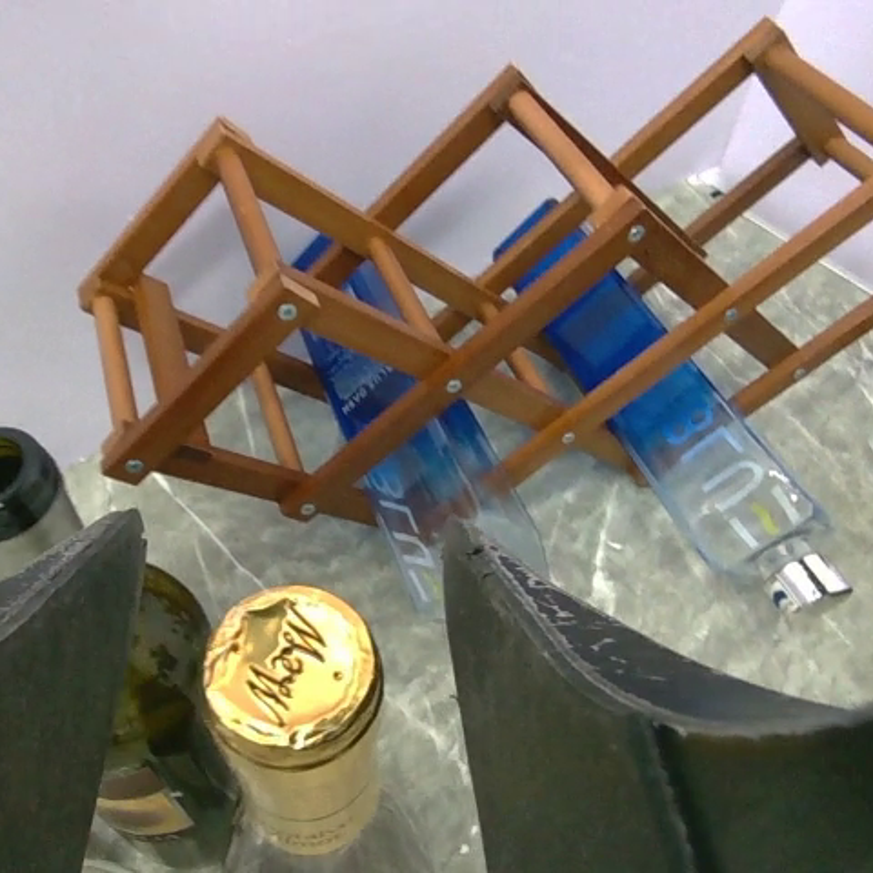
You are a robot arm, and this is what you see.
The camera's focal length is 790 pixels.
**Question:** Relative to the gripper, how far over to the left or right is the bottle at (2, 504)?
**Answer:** left by 6.8 centimetres

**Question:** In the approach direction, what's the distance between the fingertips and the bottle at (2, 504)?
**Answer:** roughly 2.0 centimetres

